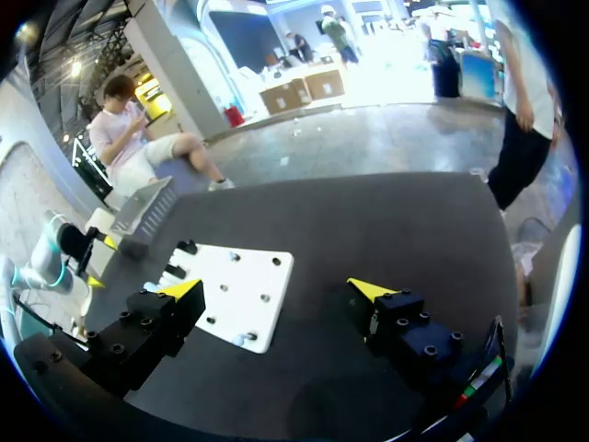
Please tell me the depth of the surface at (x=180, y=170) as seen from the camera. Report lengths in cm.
117.2 cm

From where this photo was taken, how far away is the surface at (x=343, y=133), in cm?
189.8 cm

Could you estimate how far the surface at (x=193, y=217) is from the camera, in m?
0.491 m

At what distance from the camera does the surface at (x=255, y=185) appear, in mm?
477 mm

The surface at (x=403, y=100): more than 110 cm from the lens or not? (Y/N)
Y

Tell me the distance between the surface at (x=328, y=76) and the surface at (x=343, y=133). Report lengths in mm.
1301 mm

